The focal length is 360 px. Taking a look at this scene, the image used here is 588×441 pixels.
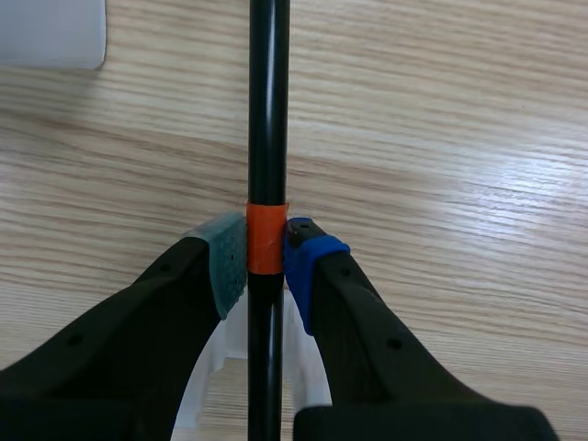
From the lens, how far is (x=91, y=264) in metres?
0.167

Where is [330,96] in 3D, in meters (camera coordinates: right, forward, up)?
(0.012, 0.145, 0.050)

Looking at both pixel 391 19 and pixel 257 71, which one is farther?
pixel 391 19

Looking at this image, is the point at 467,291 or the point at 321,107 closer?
the point at 321,107

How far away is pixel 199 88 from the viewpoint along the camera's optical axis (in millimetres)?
141

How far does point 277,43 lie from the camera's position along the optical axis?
0.105 m

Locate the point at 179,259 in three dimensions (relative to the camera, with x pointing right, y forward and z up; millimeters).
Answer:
(-30, 89, -10)

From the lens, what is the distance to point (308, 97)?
145 mm

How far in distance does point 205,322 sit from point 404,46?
0.407 feet

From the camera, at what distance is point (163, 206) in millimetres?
159

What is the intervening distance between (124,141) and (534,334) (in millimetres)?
236

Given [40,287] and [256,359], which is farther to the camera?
[40,287]

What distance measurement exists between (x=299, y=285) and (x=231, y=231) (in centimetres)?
2.6

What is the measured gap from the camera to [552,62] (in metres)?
0.146

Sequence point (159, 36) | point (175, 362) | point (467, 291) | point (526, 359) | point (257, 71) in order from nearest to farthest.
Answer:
1. point (175, 362)
2. point (257, 71)
3. point (159, 36)
4. point (467, 291)
5. point (526, 359)

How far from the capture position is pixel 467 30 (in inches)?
5.47

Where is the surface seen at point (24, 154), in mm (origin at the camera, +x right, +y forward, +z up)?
(-114, 146, 26)

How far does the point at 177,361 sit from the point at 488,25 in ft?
0.524

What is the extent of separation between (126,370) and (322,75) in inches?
4.76

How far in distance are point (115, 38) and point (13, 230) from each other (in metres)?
0.097

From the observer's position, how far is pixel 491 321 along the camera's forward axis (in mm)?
197

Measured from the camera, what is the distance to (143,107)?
14.2 centimetres

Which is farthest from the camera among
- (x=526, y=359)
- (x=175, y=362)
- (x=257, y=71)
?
(x=526, y=359)
